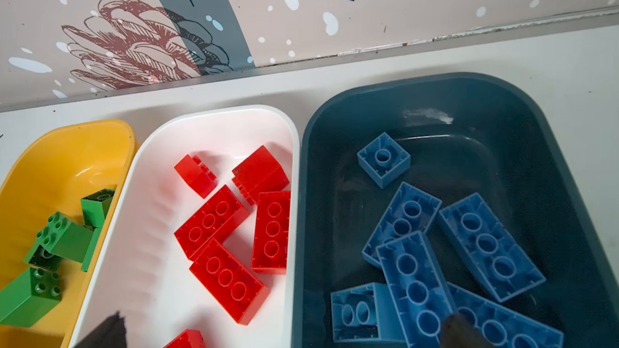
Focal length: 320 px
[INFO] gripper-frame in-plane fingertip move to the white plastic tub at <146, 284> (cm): 12.4 left and 14.6 down
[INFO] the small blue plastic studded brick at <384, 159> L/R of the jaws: right
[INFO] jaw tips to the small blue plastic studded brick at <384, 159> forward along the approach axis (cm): 18.3
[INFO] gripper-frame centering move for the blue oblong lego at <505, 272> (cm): 15.0 right and 7.6 down
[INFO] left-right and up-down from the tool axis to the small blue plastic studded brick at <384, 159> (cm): 9.1 right and 4.6 down
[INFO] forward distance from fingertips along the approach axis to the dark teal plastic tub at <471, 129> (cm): 18.2
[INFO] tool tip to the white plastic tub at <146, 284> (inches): 9.5
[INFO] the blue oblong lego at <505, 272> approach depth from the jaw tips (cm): 9.0
